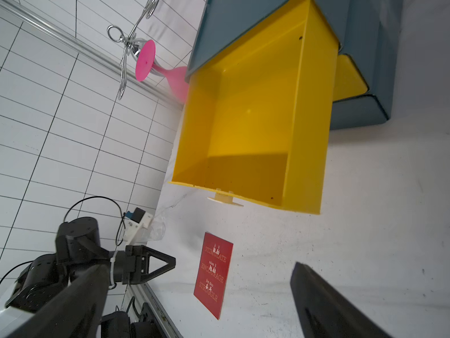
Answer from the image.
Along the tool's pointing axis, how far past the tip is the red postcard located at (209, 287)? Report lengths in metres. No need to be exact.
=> Approximately 0.21 metres
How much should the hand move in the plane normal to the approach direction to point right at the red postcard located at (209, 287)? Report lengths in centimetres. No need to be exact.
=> Right by 2 centimetres / down by 33 centimetres
